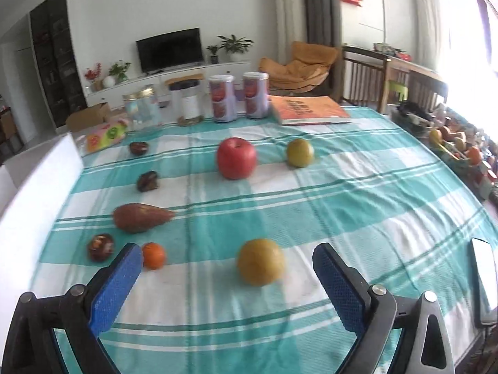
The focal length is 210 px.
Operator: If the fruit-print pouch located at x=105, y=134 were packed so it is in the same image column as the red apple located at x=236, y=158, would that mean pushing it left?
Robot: No.
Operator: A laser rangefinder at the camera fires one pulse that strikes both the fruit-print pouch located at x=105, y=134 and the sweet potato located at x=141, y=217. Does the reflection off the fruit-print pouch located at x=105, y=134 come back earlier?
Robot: No.
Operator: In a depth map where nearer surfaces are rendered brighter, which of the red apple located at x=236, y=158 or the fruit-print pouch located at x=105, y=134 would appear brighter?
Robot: The red apple.
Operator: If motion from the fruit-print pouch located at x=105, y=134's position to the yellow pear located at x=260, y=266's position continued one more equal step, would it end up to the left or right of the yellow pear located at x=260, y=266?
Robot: Right.
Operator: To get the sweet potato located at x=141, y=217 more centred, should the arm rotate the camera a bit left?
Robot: Yes.
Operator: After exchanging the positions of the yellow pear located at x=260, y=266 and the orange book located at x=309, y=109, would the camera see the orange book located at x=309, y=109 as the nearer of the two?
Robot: Yes.
